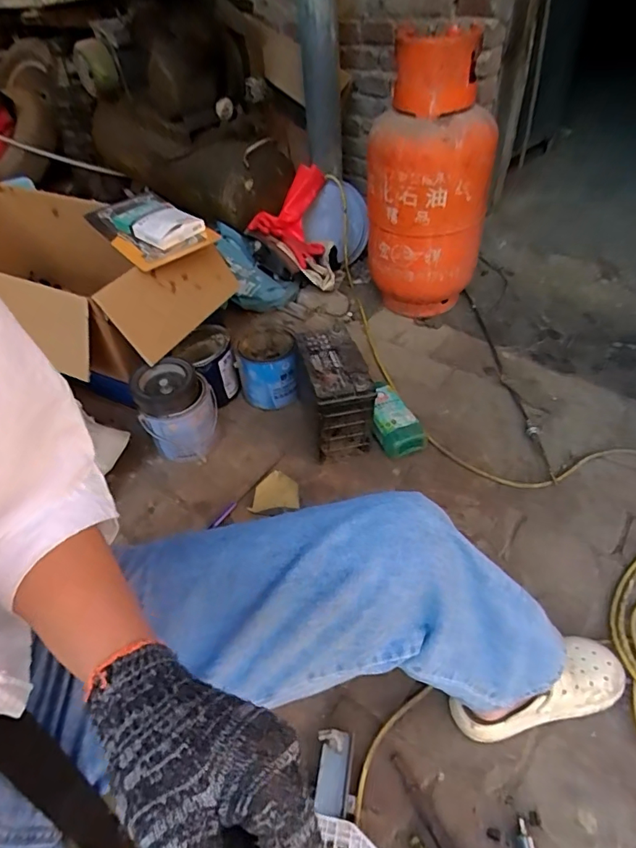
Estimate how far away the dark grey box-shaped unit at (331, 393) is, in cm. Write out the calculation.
Endpoints: (328, 328), (353, 452)
Physical size ≈ 29.2 cm
Apparent size = √((353 − 328)² + (452 − 328)²) = 126 px
Focal length ≈ 480 px
Depth = focal length × physical size ÷ apparent size = 480 × 29.2 ÷ 126 = 111.2 cm
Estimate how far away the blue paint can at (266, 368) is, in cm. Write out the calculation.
Endpoints: (266, 326), (266, 411)
Physical size ≈ 21.5 cm
Apparent size = 411 − 326 = 85 px
Depth = focal length × physical size ÷ apparent size = 480 × 21.5 ÷ 85 = 121.4 cm
